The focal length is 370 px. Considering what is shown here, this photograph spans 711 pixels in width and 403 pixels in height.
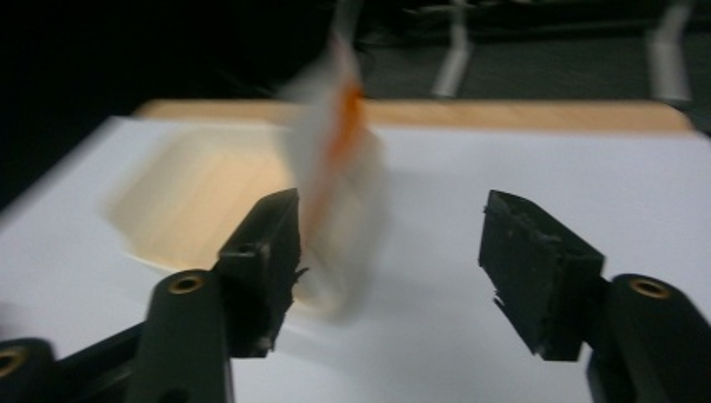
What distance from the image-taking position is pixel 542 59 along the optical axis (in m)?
1.598

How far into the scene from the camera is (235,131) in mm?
363

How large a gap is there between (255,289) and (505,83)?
169.2 cm

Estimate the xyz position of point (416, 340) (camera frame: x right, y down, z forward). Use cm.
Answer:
(4.7, 10.3, 27.2)

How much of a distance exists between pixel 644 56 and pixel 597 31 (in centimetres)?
27.1

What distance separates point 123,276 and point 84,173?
0.254 m

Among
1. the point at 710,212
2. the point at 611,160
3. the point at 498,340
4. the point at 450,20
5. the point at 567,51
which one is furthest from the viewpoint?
the point at 450,20

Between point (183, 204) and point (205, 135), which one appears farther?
point (205, 135)

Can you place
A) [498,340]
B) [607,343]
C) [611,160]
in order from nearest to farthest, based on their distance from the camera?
[607,343], [498,340], [611,160]

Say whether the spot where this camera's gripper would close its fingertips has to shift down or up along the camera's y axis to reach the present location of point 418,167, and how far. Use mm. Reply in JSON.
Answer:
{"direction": "up", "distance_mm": 46}

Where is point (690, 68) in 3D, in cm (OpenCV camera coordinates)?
(121.5, -48.6, 130.9)

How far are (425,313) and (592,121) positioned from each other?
295mm

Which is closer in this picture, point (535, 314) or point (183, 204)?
point (535, 314)

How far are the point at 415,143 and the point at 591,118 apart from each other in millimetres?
197

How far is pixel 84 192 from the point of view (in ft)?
1.666

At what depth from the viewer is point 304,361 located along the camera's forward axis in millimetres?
280

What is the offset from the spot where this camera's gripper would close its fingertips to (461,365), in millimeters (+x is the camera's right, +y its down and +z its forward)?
(67, 106, 142)

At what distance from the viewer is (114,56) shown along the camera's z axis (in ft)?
3.740

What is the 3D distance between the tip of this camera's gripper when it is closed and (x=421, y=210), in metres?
0.245

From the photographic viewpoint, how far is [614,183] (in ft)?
1.056

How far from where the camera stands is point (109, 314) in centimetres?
35.2

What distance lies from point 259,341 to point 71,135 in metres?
1.252

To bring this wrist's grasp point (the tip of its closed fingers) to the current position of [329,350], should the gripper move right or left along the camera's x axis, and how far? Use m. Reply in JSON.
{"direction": "left", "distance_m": 0.028}

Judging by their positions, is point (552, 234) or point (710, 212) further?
point (710, 212)

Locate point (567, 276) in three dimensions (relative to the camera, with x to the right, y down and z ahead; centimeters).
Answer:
(4.0, 1.4, 6.8)

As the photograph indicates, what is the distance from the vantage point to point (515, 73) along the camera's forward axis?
1.572 m

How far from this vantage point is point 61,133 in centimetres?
100.3
